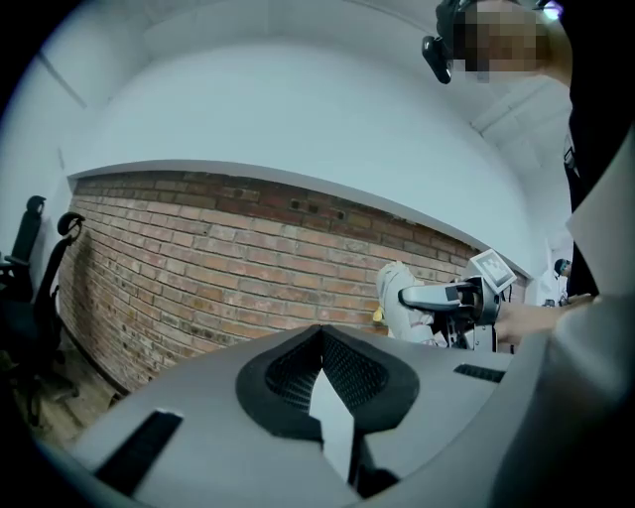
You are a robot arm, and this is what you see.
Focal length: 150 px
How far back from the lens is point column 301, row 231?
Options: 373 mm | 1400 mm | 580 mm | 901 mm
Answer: 580 mm
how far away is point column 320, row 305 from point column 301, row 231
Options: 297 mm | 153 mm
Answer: 297 mm
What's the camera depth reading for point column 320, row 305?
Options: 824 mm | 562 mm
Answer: 562 mm
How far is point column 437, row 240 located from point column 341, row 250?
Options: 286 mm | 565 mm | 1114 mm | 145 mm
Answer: 565 mm
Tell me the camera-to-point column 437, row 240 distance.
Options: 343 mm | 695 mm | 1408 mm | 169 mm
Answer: 695 mm
